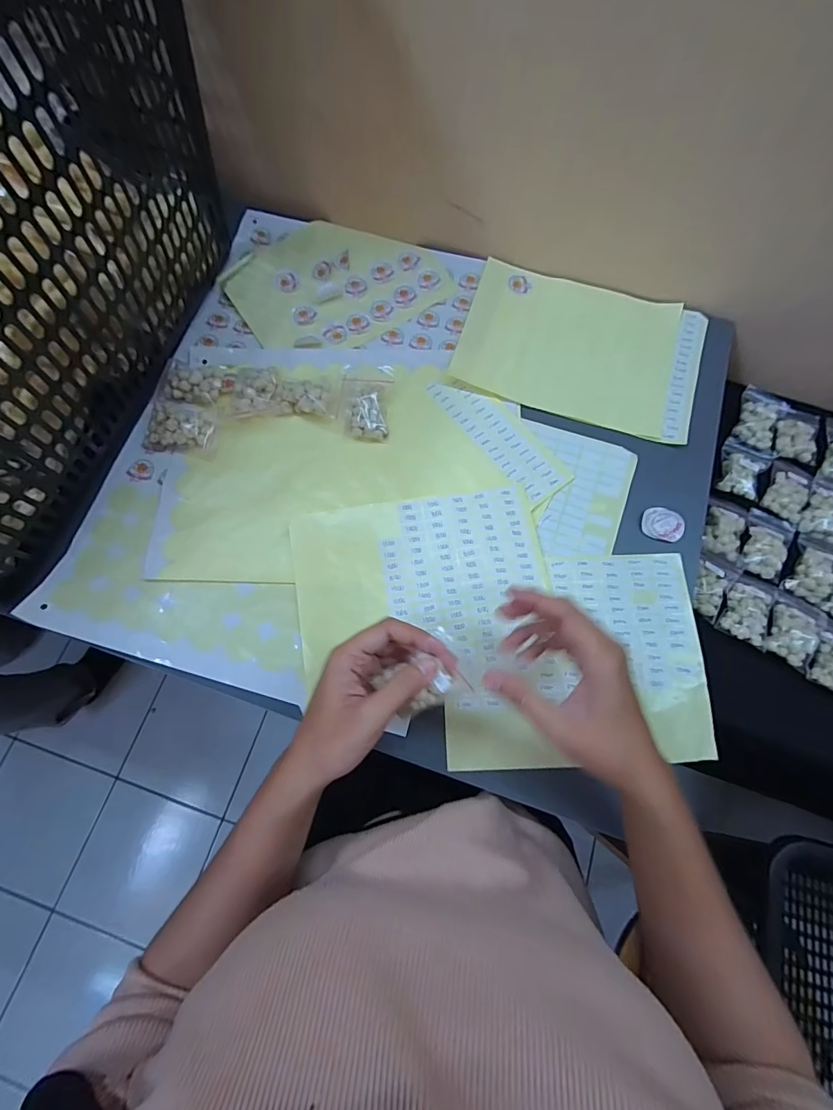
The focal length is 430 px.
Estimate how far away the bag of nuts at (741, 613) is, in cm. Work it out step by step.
Opposite edges: (759, 582), (739, 640)
Physical size ≈ 5.9 cm
Size in the image = √((759 - 739)² + (640 - 582)²) = 61 px
Depth = focal length · physical size / size in the image = 430 · 5.9 / 61 = 41.6 cm
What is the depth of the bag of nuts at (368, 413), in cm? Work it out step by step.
Opposite edges: (366, 378), (366, 441)
Physical size ≈ 6.0 cm
Size in the image = 441 - 378 = 63 px
Depth = focal length · physical size / size in the image = 430 · 6.0 / 63 = 41.0 cm
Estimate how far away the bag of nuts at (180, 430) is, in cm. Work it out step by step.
Opposite edges: (146, 426), (217, 426)
Physical size ≈ 6.5 cm
Size in the image = 217 - 146 = 71 px
Depth = focal length · physical size / size in the image = 430 · 6.5 / 71 = 39.4 cm
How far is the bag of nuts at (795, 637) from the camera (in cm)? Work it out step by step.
Opposite edges: (805, 603), (780, 659)
Physical size ≈ 5.8 cm
Size in the image = √((805 - 780)² + (659 - 603)²) = 61 px
Depth = focal length · physical size / size in the image = 430 · 5.8 / 61 = 40.9 cm
